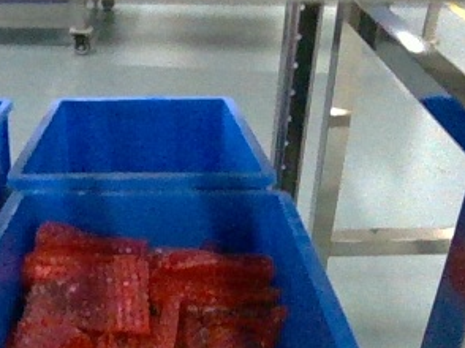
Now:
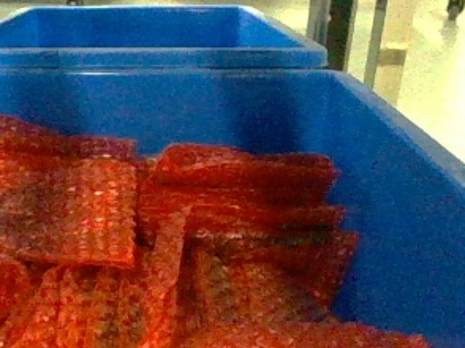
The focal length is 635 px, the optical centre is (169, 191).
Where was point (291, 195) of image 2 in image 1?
[246, 282]
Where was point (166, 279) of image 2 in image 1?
[168, 343]
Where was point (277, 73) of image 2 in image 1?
[242, 193]
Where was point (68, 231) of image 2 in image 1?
[110, 310]
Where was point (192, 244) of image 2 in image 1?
[185, 314]
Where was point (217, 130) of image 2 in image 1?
[201, 232]
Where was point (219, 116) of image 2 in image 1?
[202, 220]
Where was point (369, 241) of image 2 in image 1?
[291, 315]
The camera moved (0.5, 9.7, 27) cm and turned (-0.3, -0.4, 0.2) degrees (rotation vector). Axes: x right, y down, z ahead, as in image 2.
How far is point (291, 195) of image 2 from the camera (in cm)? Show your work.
Match in image 1: (246, 282)
Lens distortion: small
With the camera's turn undone = (246, 282) rotated by (0.3, 0.4, -0.2) degrees = (251, 278)
Disparity in y = 278 - 195 = 83 px
Pixels from centre = 278 - 191 = 87 px
Depth = (focal length * move down - pixels from centre * move ahead) / disparity = (635 * 9.7 - 87 * 27) / 83 = (6159.5 - 2349) / 83 = 3810.5 / 83 = 45.9 cm
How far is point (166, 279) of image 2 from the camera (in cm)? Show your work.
Match in image 1: (168, 343)
Lens distortion: small
With the camera's turn undone = (168, 343) rotated by (0.3, 0.4, -0.2) degrees = (173, 339)
Disparity in y = 339 - 279 = 60 px
Pixels from centre = 339 - 191 = 148 px
Depth = (focal length * move down - pixels from centre * move ahead) / disparity = (635 * 9.7 - 148 * 27) / 60 = (6159.5 - 3996) / 60 = 2163.5 / 60 = 36.1 cm
